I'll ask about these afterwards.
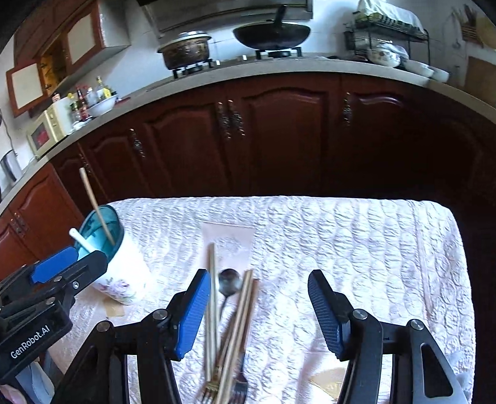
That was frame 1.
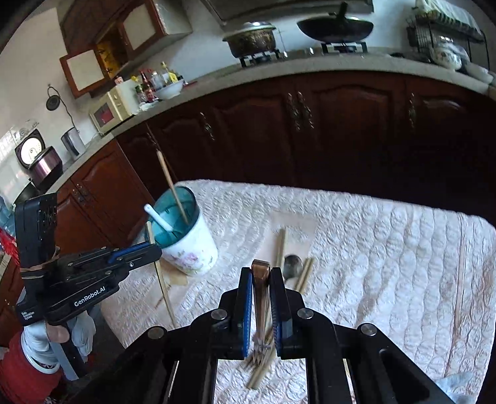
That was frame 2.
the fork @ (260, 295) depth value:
11 cm
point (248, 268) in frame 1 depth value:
31 cm
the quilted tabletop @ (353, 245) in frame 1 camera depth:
28 cm
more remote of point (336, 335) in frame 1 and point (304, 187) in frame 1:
point (304, 187) in frame 1
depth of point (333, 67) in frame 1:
52 cm
